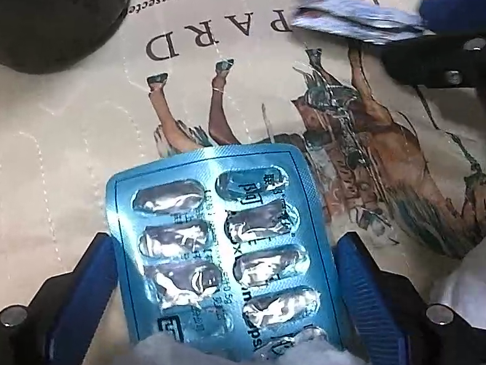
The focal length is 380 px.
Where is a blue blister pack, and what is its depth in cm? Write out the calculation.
Pixel: (223, 248)
Edge pixels: (119, 276), (327, 236)
Size in the image = √((327 − 119)² + (276 − 236)²) = 212 px
Physical size ≈ 6.6 cm
Depth = focal length × physical size ÷ size in the image = 380 × 6.6 ÷ 212 = 11.8 cm
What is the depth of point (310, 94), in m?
0.144
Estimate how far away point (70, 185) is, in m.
0.127
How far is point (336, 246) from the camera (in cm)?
11.4
